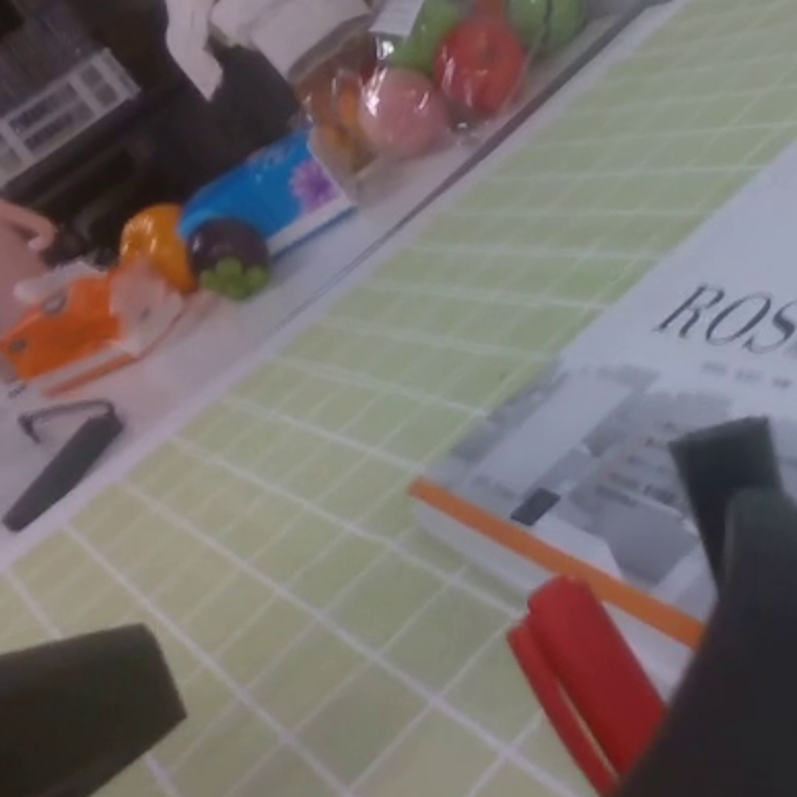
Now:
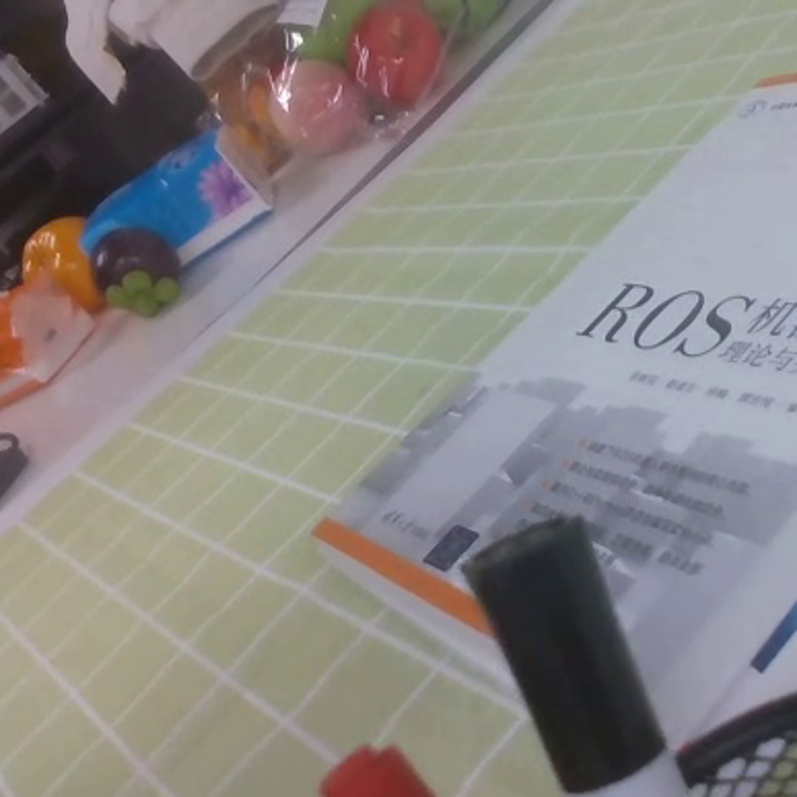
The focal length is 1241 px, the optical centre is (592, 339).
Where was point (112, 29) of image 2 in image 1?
[212, 30]
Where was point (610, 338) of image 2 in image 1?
[684, 333]
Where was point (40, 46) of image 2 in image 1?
[134, 41]
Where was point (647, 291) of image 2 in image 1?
[719, 293]
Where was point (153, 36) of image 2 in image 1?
[253, 38]
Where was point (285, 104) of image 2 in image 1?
[373, 108]
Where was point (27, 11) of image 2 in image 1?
[123, 7]
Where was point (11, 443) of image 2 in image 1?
[107, 410]
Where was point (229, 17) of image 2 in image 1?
[325, 24]
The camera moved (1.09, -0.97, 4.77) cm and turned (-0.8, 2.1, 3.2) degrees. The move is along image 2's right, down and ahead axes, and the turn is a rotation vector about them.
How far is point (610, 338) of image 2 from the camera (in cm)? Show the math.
Match in image 1: (684, 333)
Lens distortion: small
Without the rotation = (684, 333) rotated by (0.8, -2.1, -3.2) degrees = (637, 312)
Shift in x = 637 - 610 = 27 px
Pixels from centre = 637 - 592 = 45 px
Depth = (focal length × move right - pixels from centre × move ahead) / shift = (1241 × 1.09 - 45 × 4.77) / 27 = (1352.69 - 214.65) / 27 = 1138.04 / 27 = 42.1 cm
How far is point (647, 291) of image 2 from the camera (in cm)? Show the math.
Match in image 1: (719, 293)
Lens distortion: small
Without the rotation = (719, 293) rotated by (0.8, -2.1, -3.2) degrees = (670, 270)
Shift in x = 670 - 647 = 23 px
Pixels from centre = 670 - 592 = 78 px
Depth = (focal length × move right - pixels from centre × move ahead) / shift = (1241 × 1.09 - 78 × 4.77) / 23 = (1352.69 - 372.06) / 23 = 980.63 / 23 = 42.6 cm
